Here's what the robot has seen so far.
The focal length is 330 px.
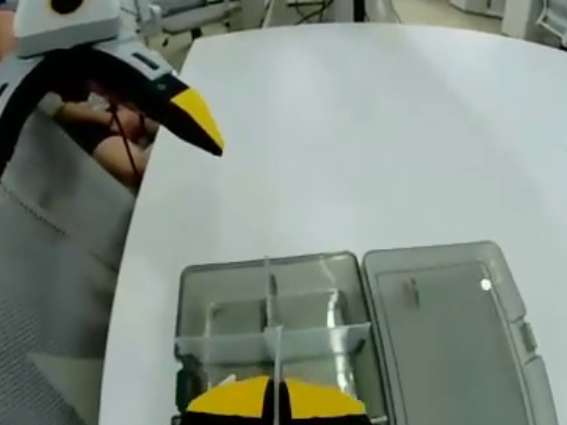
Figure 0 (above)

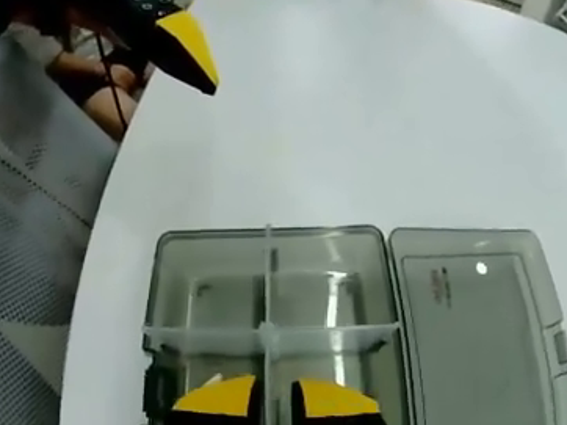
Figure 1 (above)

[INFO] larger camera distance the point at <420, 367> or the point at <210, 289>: The point at <210, 289>
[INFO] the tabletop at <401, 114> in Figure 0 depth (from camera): 397 millimeters
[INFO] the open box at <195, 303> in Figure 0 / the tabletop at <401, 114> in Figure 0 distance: 337 millimeters
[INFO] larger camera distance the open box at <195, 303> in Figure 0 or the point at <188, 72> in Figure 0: The point at <188, 72> in Figure 0
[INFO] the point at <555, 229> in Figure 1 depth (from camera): 216 millimeters
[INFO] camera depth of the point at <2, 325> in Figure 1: 152 millimeters
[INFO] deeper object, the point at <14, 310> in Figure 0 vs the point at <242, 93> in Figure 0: The point at <242, 93> in Figure 0
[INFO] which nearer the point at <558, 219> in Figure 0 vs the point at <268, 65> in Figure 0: The point at <558, 219> in Figure 0
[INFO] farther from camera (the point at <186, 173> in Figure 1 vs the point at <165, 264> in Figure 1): The point at <186, 173> in Figure 1
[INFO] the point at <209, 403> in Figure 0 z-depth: 83 millimeters
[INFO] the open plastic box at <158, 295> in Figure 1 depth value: 150 millimeters
